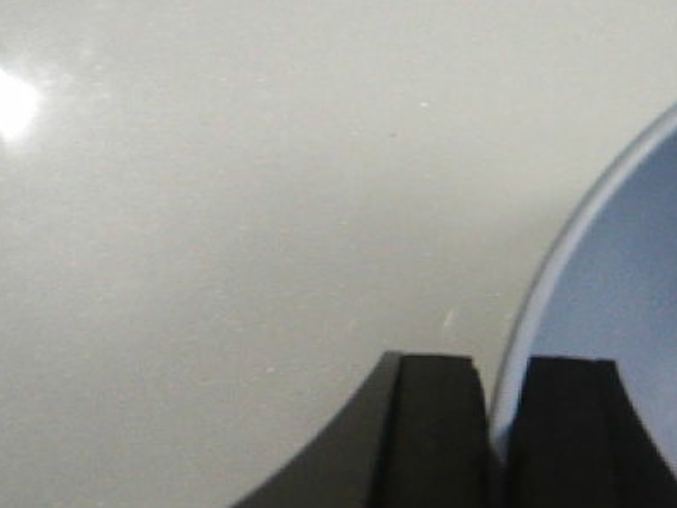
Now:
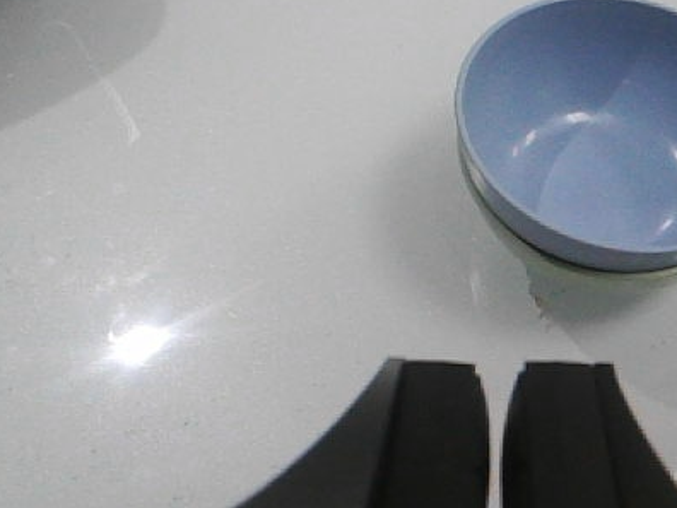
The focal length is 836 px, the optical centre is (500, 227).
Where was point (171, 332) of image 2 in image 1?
out of view
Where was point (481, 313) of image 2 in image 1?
out of view
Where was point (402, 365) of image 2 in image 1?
on the gripper
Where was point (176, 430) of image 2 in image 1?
out of view
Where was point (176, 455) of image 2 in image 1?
out of view
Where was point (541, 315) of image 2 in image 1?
out of view
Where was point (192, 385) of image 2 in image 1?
out of view
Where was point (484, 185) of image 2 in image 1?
out of view
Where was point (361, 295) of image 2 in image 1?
out of view
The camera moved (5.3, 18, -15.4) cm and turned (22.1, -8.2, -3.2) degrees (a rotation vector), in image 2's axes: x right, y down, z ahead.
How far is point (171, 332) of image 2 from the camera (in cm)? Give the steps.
In image 1: out of view, so can't triangulate
Estimated depth ≈ 37.0 cm
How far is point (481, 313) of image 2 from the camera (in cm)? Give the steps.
In image 1: out of view, so can't triangulate
Estimated depth ≈ 37.1 cm
